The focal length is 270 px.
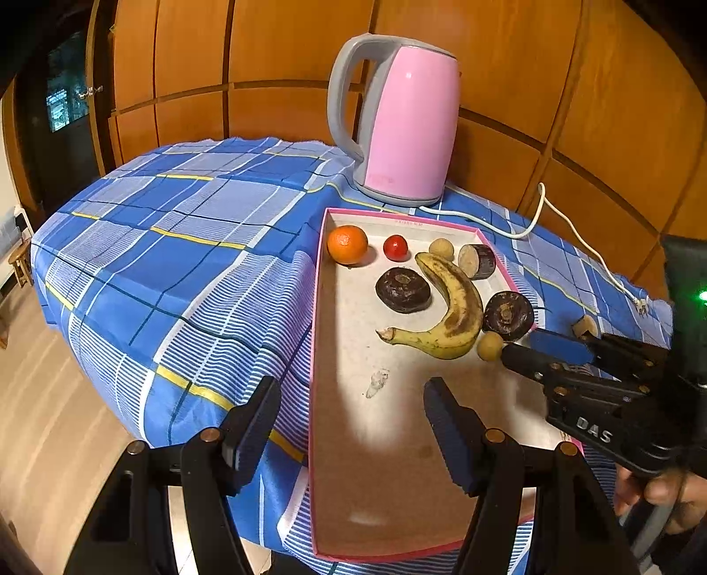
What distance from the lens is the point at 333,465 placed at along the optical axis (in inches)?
5.54

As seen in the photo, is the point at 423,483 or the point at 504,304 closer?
the point at 423,483

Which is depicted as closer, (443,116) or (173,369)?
(173,369)

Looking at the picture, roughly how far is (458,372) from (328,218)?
0.652 ft

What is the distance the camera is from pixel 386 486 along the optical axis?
0.443 feet

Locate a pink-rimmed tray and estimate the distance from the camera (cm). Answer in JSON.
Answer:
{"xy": [316, 336], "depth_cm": 17.9}

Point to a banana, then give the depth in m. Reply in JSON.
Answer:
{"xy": [451, 310], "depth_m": 0.210}

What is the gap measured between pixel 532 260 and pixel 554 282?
0.048 metres

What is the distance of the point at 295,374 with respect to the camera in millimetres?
174

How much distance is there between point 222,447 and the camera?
0.069 metres

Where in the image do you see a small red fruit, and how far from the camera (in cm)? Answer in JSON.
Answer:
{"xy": [394, 247], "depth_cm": 26.2}

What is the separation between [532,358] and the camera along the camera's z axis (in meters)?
0.141

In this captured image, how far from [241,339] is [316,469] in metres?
0.105

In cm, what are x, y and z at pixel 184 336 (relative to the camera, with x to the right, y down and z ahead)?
(-13.1, 2.2, 18.4)

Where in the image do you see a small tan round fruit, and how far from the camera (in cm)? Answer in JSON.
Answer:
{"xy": [489, 346], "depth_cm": 19.7}

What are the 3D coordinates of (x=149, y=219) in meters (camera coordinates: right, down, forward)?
(-0.296, -0.130, 0.301)

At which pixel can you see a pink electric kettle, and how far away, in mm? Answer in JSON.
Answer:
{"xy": [400, 120], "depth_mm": 279}

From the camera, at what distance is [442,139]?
30.1cm

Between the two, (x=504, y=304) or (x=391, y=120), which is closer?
(x=504, y=304)

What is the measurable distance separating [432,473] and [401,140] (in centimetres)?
35.6

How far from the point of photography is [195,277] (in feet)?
0.754

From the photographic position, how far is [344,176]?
1.265 feet
